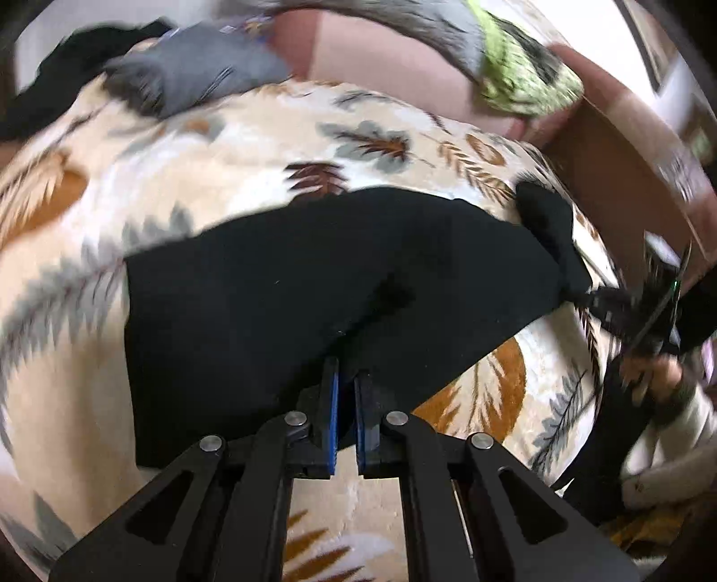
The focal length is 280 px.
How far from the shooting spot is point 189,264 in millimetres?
122

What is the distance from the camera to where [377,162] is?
0.938ft

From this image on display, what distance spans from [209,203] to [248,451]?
17.0cm

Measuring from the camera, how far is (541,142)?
707 millimetres

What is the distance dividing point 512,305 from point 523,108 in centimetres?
74.7

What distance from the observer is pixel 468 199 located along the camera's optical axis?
316 millimetres

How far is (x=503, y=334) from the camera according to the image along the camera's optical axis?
0.594ft

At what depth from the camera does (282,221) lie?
0.156m

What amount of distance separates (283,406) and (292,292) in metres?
0.056

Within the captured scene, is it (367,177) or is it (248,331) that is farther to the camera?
(367,177)

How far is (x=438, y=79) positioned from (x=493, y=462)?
72.9cm

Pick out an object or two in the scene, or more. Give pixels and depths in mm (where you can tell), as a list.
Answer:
- pink cushion [381, 58]: 430 mm
- cream blanket [223, 148]: 208 mm
- black pants [291, 286]: 138 mm
- dark garment [67, 58]
- folded grey garment [201, 72]

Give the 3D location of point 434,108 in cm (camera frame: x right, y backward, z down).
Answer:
(22.6, -55.1, -45.8)

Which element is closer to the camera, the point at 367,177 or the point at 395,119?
the point at 367,177

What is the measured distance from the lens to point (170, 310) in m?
0.113

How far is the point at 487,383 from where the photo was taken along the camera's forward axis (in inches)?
6.95

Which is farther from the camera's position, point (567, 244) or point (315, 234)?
point (567, 244)

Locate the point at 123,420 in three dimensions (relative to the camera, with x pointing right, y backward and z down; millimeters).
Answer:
(-111, -93, 65)
